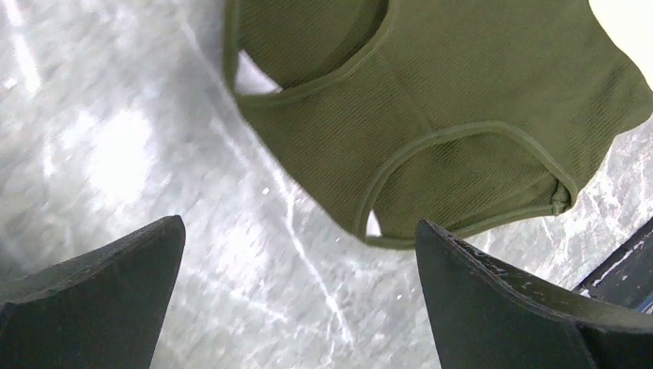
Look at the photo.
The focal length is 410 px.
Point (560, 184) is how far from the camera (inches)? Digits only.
11.3
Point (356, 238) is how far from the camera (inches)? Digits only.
10.4
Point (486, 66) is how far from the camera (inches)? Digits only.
9.6
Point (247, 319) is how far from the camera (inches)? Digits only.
10.4
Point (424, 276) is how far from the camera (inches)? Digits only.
5.4
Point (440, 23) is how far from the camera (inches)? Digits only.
8.9
